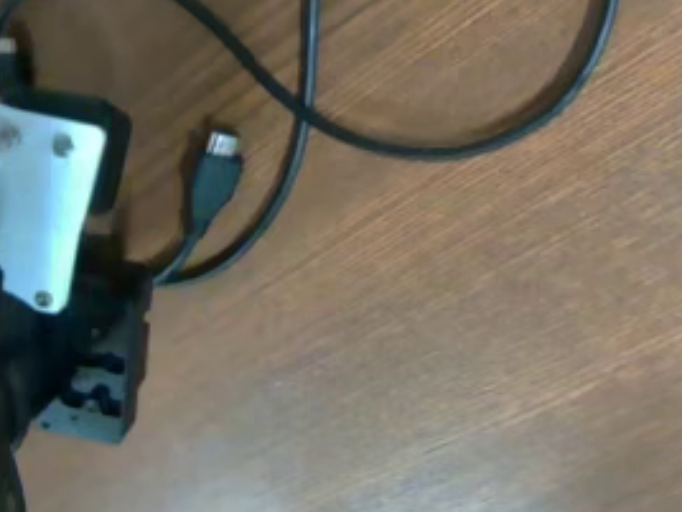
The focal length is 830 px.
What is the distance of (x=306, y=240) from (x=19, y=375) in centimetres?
13.5

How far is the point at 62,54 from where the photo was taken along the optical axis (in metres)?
0.402

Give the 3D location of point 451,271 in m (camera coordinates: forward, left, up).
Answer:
(0.350, -0.048, -0.006)

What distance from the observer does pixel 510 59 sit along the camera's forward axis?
313 mm

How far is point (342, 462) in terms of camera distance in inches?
15.82

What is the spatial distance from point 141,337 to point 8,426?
0.064m

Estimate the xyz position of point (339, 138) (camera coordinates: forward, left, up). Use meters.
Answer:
(0.353, 0.000, 0.050)

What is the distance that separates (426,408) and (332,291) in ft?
0.220

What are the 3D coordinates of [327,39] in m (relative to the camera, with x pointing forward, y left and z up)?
(0.343, 0.005, 0.091)

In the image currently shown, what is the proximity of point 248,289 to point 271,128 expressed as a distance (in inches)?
3.07

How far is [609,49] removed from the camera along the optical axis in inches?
11.68

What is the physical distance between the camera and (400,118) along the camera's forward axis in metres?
0.339

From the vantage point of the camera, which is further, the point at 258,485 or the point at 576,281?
the point at 258,485

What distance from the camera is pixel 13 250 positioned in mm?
303

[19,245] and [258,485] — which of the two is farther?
[258,485]

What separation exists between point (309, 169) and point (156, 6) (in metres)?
0.102

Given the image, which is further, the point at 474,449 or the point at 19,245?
the point at 474,449

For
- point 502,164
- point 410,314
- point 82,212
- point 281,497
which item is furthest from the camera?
point 281,497

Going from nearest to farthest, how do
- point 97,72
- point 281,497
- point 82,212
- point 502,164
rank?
point 82,212 → point 502,164 → point 97,72 → point 281,497

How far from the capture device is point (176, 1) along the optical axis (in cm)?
36.7

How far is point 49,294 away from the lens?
0.308 meters

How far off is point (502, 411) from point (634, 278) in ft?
0.275

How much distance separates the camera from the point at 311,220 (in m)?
0.371
